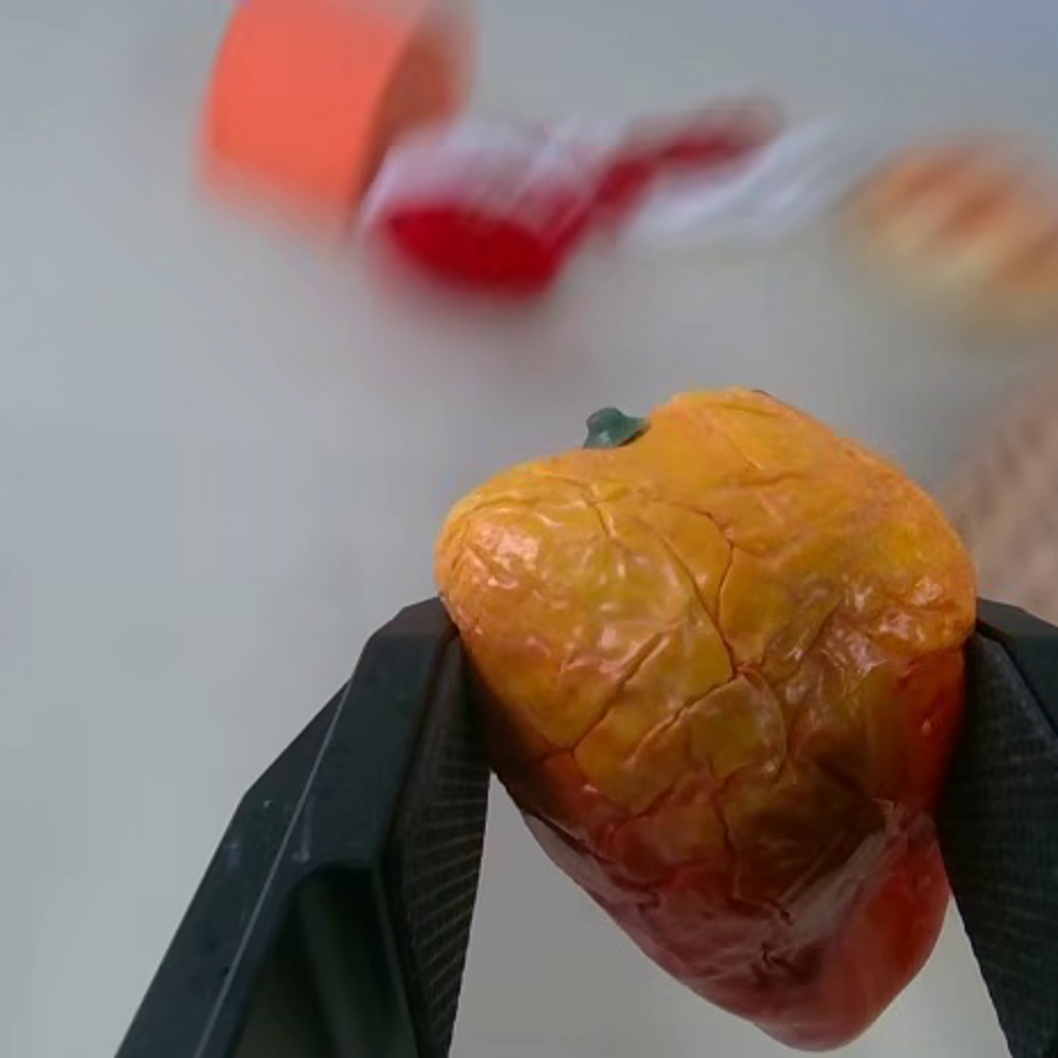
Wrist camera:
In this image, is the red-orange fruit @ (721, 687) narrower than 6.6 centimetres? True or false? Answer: True
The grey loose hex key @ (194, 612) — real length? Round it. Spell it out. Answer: No grey loose hex key visible
